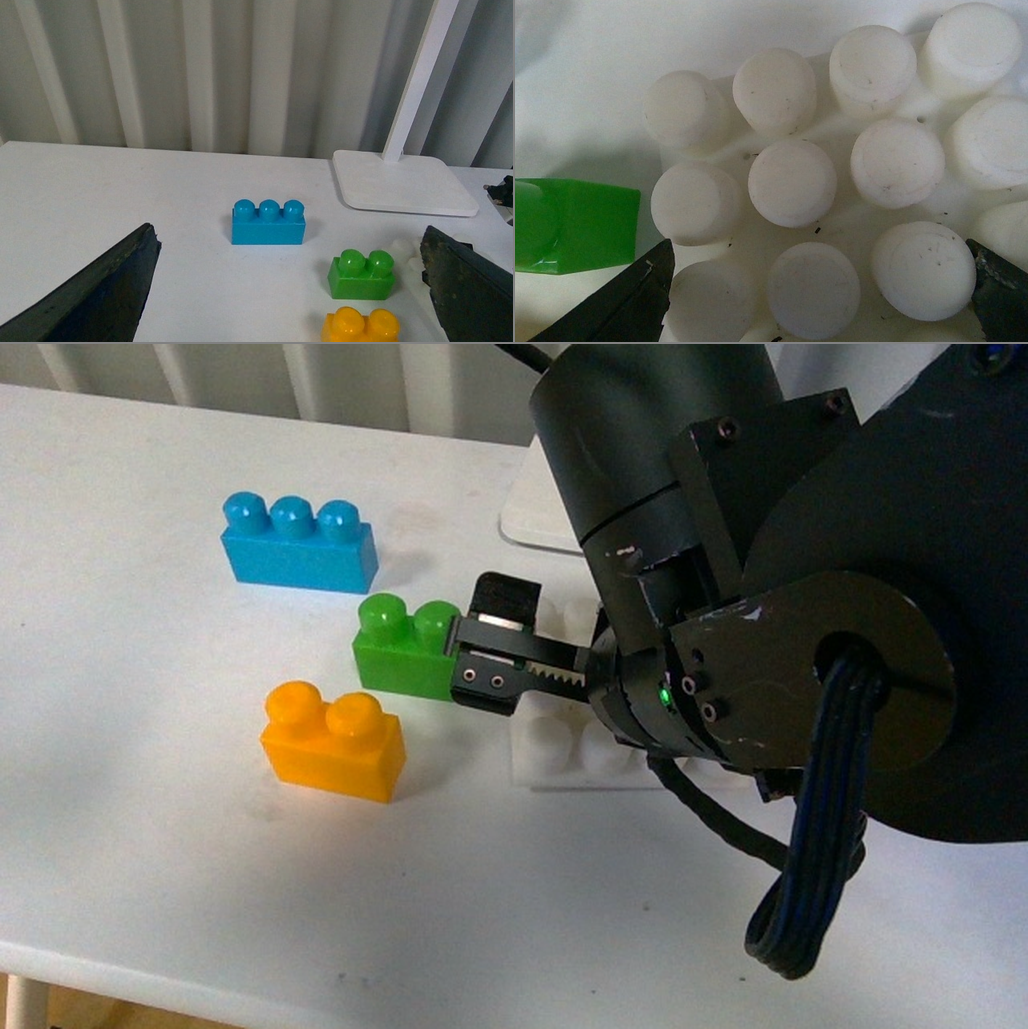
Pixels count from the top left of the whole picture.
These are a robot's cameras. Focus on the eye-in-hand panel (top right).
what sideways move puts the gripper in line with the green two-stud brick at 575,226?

Left: 0.075 m.

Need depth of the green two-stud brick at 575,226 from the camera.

Approx. 0.111 m.

